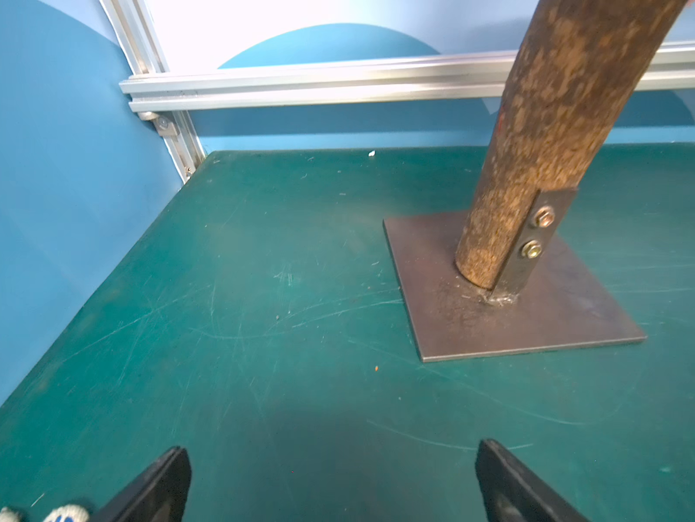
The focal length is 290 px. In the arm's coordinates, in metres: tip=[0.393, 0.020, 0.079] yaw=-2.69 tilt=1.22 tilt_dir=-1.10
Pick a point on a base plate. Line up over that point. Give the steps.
Base plate: at (550, 326)
Where the gripper would land: (339, 493)
Error right in the picture ≈ 0.138 m
Error up in the picture ≈ 0.081 m
Picture right, in the arm's axes = (cos(yaw), sin(yaw)) = (cos(-2.69), sin(-2.69)) = (-0.900, -0.436)
Picture up, in the arm's axes = (-sin(yaw), cos(yaw)) = (0.436, -0.900)
Move = error right · picture right + error up · picture up = 0.138 · (-0.900, -0.436) + 0.081 · (0.436, -0.900) = (-0.089, -0.133) m
Target = tip + move = (0.393, 0.020) + (-0.089, -0.133) = (0.304, -0.113) m
Distance to move = √((-0.089)² + (-0.133)²) = 0.160 m
Lined up before moving (within 0.02 m)? 0.160 ≥ 0.02, so no
